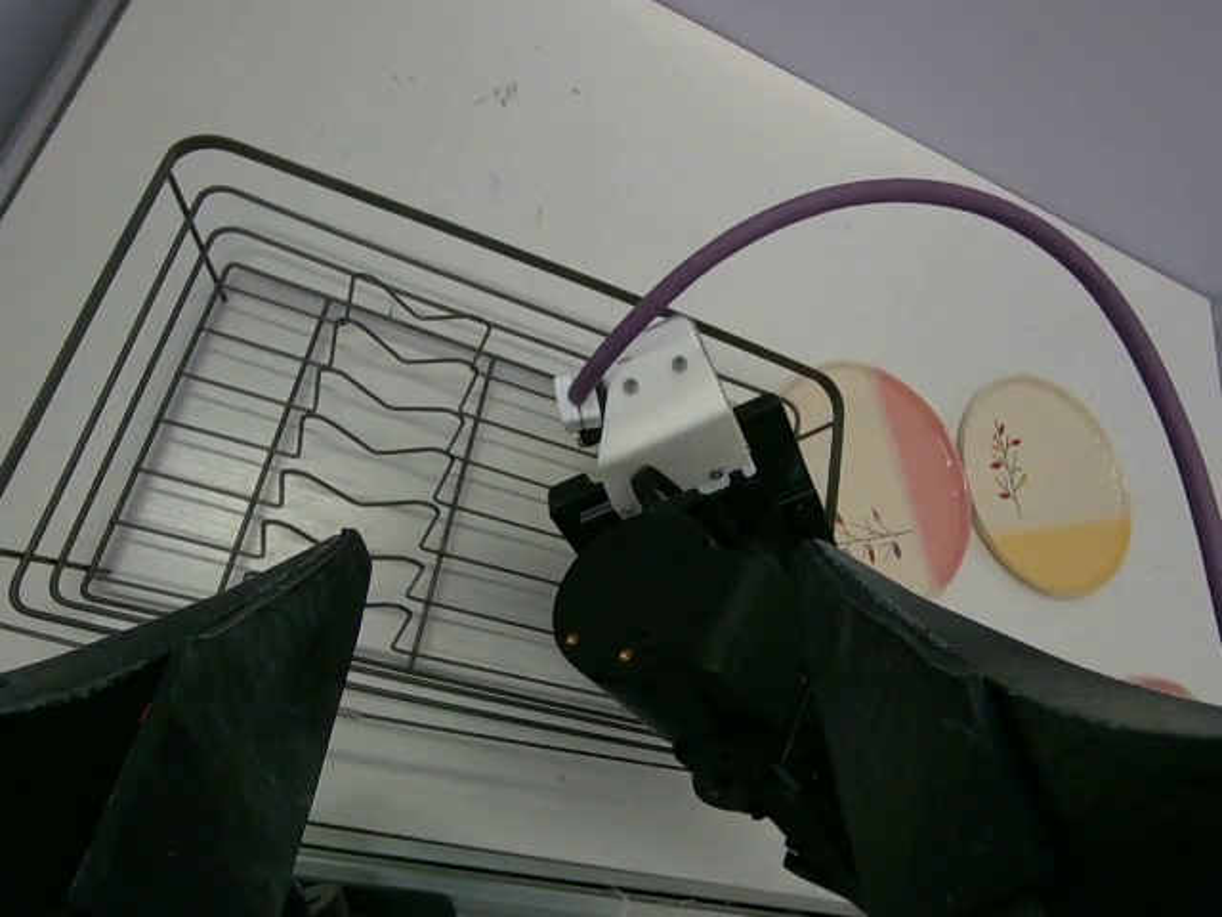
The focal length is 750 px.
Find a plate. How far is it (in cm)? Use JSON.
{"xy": [1054, 516], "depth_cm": 68.0}
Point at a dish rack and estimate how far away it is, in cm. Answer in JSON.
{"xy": [302, 358], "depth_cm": 47.0}
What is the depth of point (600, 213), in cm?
58.8
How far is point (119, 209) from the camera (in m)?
0.45
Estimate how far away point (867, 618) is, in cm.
10.7
